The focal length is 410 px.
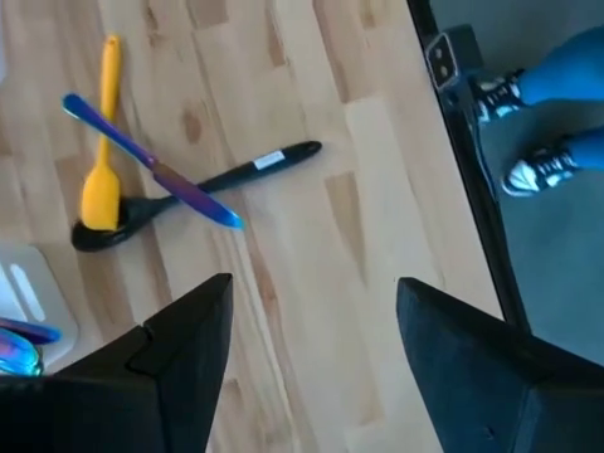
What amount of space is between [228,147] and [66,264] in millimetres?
210

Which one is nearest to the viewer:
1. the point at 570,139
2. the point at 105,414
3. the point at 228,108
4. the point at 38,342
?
the point at 105,414

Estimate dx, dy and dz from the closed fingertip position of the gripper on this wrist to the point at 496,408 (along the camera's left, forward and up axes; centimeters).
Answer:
(-2.8, -4.3, -0.9)

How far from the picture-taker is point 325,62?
427 mm

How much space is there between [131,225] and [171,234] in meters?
0.041

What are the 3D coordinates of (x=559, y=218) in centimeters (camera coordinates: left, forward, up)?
(-78.2, 128.4, 2.5)

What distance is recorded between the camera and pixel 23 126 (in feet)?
1.371

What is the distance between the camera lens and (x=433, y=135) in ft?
1.393

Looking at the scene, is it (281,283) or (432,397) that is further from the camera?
(281,283)

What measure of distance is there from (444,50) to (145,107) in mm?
302

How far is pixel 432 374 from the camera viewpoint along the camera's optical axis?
0.088 m

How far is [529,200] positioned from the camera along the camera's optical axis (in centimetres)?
128.5

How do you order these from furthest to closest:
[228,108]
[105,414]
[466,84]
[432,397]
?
[228,108], [466,84], [432,397], [105,414]

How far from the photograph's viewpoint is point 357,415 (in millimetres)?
409

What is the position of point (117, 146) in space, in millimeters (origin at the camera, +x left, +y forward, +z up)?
(194, 416, 84)

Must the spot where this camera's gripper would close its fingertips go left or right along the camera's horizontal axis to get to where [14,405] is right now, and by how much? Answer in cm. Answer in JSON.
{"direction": "left", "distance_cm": 2.8}

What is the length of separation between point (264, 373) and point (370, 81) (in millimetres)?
318

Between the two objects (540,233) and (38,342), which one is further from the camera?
(540,233)

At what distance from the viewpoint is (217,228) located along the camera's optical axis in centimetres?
41.6

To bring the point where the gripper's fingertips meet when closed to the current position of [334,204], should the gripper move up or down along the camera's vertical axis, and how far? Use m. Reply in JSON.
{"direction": "up", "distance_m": 0.042}

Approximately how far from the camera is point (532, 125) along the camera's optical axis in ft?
4.213

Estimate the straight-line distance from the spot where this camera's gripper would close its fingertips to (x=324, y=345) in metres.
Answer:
0.318

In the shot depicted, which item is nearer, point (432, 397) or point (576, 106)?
point (432, 397)

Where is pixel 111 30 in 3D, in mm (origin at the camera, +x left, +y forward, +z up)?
(205, 425, 211)

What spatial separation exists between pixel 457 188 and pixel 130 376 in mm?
412

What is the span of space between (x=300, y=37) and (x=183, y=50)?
0.409 ft

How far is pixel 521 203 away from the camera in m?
1.284
